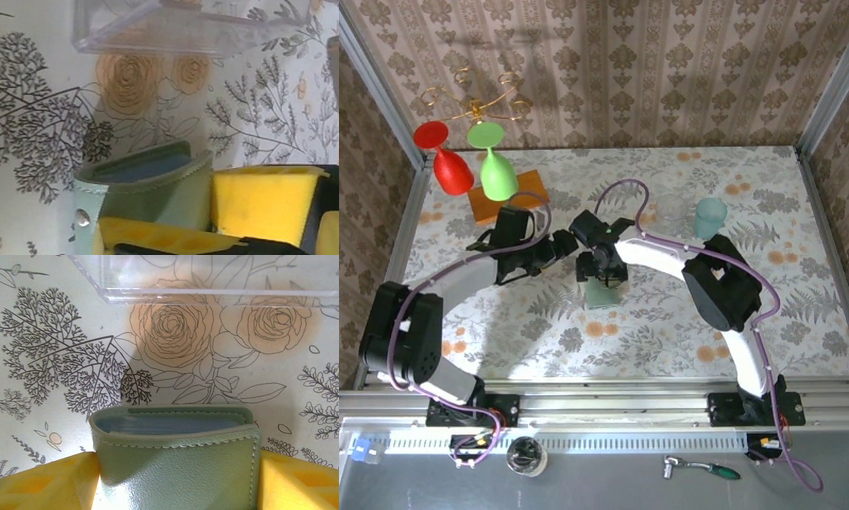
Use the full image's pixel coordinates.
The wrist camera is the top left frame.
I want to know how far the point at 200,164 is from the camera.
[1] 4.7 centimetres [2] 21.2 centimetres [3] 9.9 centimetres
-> [2]
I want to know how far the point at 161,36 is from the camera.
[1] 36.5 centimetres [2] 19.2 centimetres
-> [2]
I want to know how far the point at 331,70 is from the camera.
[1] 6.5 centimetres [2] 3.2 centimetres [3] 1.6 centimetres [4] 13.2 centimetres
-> [4]
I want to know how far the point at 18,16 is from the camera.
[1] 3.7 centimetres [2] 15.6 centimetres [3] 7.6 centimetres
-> [2]
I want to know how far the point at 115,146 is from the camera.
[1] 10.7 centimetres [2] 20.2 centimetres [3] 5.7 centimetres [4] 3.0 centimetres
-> [2]
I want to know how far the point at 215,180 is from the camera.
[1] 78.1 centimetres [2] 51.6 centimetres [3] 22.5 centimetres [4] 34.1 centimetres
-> [3]
